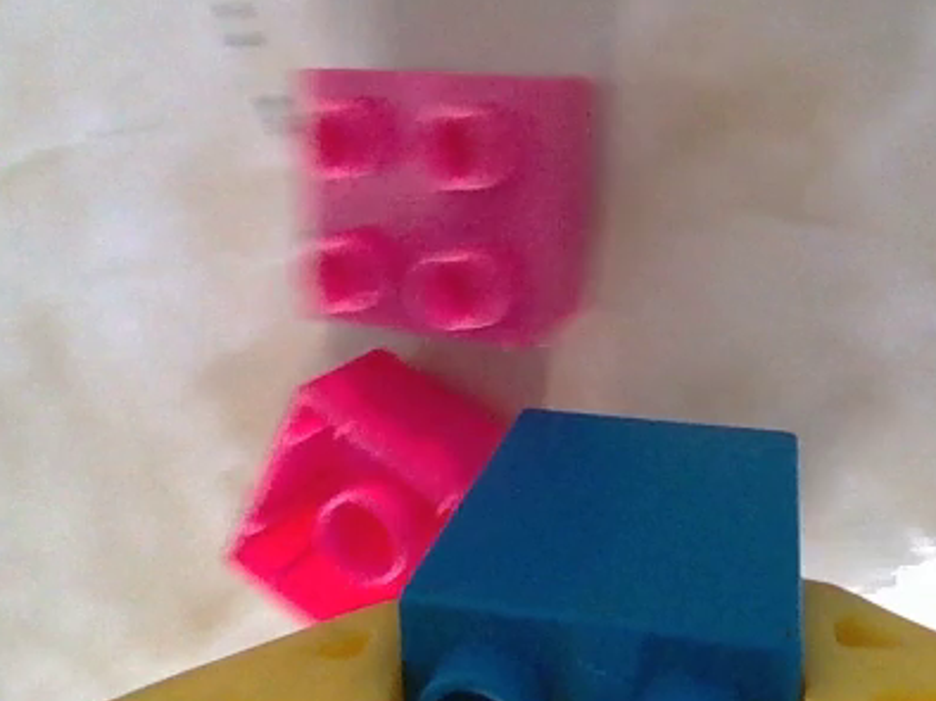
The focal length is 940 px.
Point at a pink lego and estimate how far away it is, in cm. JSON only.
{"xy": [378, 452], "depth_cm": 12.1}
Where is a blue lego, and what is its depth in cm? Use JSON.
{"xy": [602, 614], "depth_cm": 7.2}
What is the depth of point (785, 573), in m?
0.08
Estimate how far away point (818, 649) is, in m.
0.08
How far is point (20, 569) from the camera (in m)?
0.18
